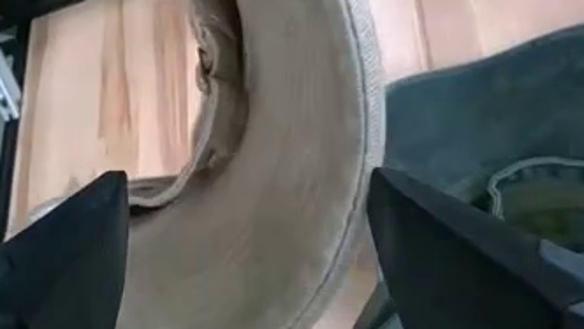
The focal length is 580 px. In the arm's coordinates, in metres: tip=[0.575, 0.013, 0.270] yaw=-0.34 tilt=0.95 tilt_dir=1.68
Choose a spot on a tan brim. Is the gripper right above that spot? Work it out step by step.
Tan brim: at (306, 124)
Going straight down, the gripper lands at: (307, 227)
Gap right in the image ≈ 0.001 m
Gap up in the image ≈ 0.025 m
Image right, in the arm's axes = (cos(yaw), sin(yaw)) = (cos(-0.34), sin(-0.34)) = (0.943, -0.333)
Image up, in the arm's axes = (-sin(yaw), cos(yaw)) = (0.333, 0.943)
Move = gap right × image right + gap up × image up = 0.001 × (0.943, -0.333) + 0.025 × (0.333, 0.943) = (0.009, 0.023) m
Goal = tip + move = (0.575, 0.013) + (0.009, 0.023) = (0.584, 0.036) m
Distance to move = √(0.009² + 0.023²) = 0.025 m
Lined up (within 0.02 m)? 0.025 ≥ 0.02, so no
